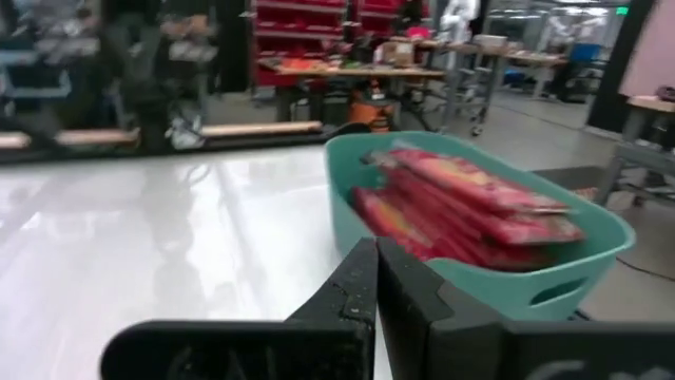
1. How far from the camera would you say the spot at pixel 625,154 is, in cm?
219.9
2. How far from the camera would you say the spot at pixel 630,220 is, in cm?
237.2
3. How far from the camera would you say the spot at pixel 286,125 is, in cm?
83.3
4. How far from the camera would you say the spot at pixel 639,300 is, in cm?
163.0
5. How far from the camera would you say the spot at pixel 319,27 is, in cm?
403.3
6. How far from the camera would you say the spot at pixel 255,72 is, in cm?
422.1
